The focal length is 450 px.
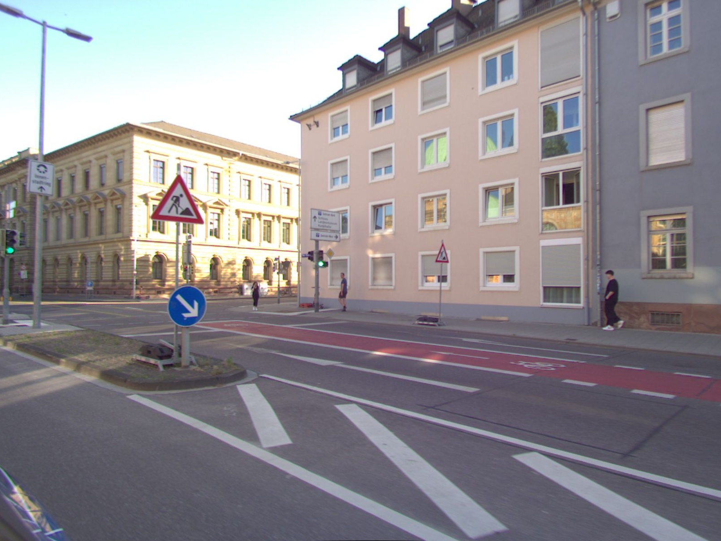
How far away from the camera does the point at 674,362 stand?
28.6 feet

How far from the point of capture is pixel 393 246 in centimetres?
2187

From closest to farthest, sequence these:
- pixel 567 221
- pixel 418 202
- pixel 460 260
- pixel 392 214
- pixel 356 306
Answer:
pixel 567 221 < pixel 460 260 < pixel 418 202 < pixel 356 306 < pixel 392 214

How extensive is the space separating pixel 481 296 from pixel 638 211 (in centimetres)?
640

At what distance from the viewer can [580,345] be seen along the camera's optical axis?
1140 cm

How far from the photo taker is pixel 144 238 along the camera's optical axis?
146ft

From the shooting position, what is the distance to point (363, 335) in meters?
12.9

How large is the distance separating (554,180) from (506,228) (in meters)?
2.68

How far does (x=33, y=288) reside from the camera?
5579cm

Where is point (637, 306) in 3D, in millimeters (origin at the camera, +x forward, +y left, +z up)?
(14302, -9000, -1125)

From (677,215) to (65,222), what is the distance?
58.7 m

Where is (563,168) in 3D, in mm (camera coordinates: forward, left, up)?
(16213, -7443, 3619)

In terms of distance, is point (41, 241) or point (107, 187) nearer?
point (107, 187)

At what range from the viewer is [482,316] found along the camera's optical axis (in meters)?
18.3

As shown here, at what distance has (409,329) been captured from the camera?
15.1m

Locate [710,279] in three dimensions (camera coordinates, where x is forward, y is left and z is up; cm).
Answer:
(1296, -1034, -25)

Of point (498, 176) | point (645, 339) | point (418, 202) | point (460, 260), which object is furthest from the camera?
point (418, 202)

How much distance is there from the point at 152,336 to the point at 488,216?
1310cm

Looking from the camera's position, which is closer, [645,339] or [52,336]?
[52,336]

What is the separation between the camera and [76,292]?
1968 inches

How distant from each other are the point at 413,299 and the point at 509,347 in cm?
1016

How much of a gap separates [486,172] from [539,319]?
20.1 feet

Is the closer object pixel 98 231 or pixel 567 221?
pixel 567 221
